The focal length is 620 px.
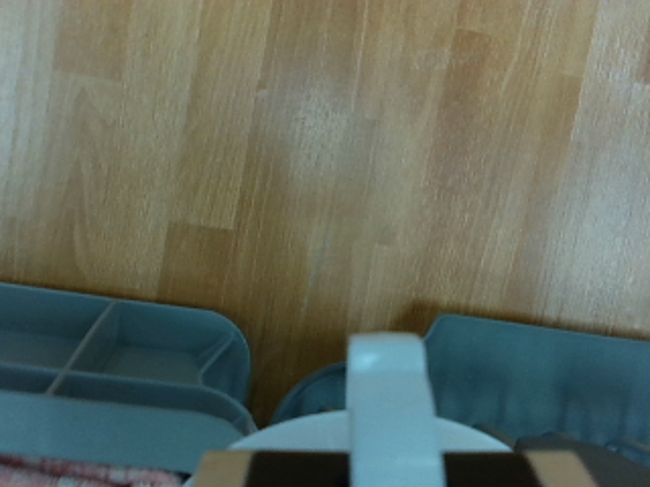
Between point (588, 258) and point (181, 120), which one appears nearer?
point (181, 120)

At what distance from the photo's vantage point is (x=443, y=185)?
285 millimetres

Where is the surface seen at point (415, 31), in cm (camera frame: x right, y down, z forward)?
(3.5, -9.3, 27.4)

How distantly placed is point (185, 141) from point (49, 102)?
0.054m

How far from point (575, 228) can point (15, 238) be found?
0.249 meters

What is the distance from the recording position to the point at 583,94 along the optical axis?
0.956 ft

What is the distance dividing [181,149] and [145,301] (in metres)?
0.067

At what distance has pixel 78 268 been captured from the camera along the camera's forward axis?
10.26 inches

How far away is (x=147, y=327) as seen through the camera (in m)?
0.255

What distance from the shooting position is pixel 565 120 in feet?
0.956

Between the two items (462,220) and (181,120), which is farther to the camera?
(462,220)

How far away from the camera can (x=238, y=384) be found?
0.869 feet

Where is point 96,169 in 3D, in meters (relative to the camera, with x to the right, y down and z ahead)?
(-0.098, -0.030, 0.258)

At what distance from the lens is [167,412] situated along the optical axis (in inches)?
6.09

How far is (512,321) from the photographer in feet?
0.980

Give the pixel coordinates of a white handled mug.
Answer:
(384, 406)

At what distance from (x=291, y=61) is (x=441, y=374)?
151 millimetres
